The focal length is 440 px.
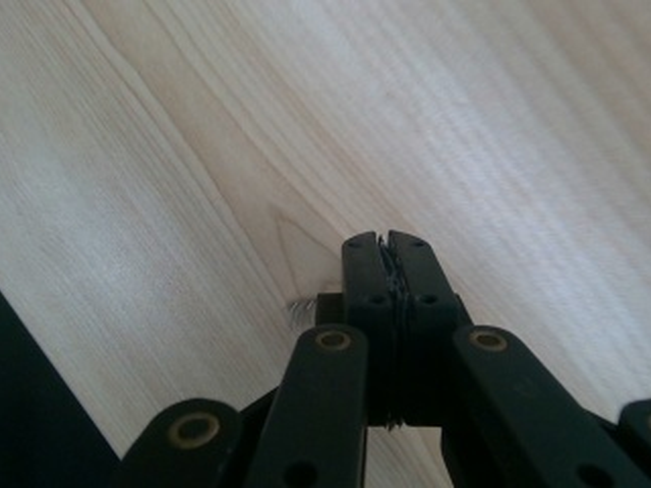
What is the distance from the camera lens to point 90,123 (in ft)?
0.54

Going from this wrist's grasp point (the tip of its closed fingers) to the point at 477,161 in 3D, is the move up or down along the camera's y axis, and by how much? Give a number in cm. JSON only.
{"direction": "up", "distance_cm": 3.5}

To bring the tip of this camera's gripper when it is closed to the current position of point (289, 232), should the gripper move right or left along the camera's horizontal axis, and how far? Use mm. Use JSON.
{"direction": "left", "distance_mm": 26}

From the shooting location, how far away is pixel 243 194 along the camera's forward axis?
6.22 inches

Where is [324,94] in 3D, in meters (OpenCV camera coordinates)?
(0.000, -0.052, 0.155)

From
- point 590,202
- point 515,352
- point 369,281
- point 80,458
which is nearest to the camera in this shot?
point 515,352

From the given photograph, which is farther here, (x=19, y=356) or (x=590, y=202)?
(x=19, y=356)

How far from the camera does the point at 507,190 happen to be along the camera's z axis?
14.8cm

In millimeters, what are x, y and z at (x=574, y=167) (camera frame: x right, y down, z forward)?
(84, -26, 145)

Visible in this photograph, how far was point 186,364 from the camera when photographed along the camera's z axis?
161 mm

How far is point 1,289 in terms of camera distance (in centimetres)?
16.9

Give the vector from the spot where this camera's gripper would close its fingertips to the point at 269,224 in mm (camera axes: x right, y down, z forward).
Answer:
(-33, -13, 45)

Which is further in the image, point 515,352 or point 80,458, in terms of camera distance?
point 80,458

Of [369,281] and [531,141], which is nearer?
[369,281]

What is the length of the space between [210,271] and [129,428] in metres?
0.07

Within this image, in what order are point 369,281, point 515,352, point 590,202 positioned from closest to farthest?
1. point 515,352
2. point 369,281
3. point 590,202

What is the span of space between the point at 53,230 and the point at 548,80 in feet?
0.60

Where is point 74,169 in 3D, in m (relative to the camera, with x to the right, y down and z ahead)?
(-0.092, -0.027, 0.165)

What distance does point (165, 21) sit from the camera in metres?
0.16

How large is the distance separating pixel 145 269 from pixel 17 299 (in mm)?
51

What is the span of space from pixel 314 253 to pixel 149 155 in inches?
2.73

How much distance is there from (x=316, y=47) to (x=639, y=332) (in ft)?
0.48

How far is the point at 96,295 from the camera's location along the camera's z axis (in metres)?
0.17

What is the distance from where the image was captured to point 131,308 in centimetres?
16.3

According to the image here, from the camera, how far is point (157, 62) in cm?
16.1

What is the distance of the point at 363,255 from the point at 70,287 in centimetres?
11.9

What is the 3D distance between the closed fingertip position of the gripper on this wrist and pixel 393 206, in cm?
4.6
